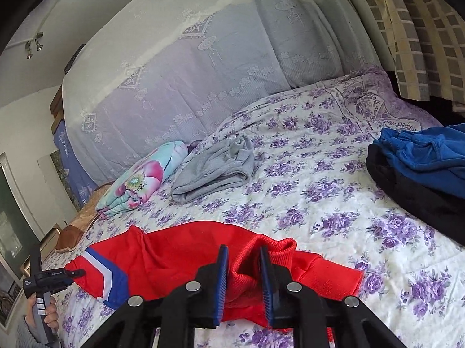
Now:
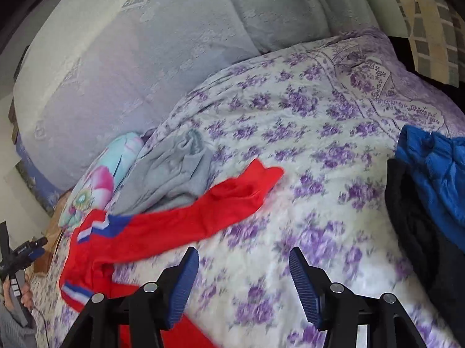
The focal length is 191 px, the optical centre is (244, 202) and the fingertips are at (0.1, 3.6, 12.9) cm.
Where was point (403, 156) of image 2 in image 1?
[377, 142]
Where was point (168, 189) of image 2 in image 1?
[226, 169]
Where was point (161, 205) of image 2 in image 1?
[217, 181]
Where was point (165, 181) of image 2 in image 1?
[223, 164]
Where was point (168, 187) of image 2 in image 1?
[227, 168]
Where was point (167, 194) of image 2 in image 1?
[225, 172]
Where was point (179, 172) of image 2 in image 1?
[234, 160]
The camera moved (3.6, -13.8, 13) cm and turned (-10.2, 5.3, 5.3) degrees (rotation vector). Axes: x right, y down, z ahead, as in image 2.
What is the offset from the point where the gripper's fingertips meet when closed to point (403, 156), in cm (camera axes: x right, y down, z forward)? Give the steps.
Match in image 1: (377, 142)
Lens distortion: too large to triangulate
Depth by eye ≈ 15.8 cm
Right of the camera ≈ 18.3 cm
Down from the camera ≈ -5.4 cm
Offset = (right, down, depth) - fingertips = (18.3, -5.4, 15.8) - (0.1, 3.6, 12.9) = (18.2, -9.0, 2.9) cm
If I closed now, would that point be between the fingertips? no
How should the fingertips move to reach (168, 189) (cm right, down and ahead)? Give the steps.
Match in image 1: (226, 169)
Lens distortion: small
With the camera's turn undone = (226, 169) rotated by (10.2, -5.3, -5.3) degrees = (202, 135)
Shift in y = 135 - 189 = -54 px
Pixels from centre = 135 - 202 = -67 px
Depth = (focal length × move down - pixels from centre × move ahead) / shift = (191 × (-13.8) - (-67) × 13) / (-54) = (-2635.8 - (-871)) / (-54) = -1764.8 / (-54) = 32.7 cm
Right of the camera ≈ -13.8 cm
Down from the camera ≈ -2.4 cm
Offset = (right, down, depth) - fingertips = (-13.8, -2.4, 32.7) - (0.1, 3.6, 12.9) = (-13.9, -6.0, 19.8) cm
If I closed now, would that point be between the fingertips? no
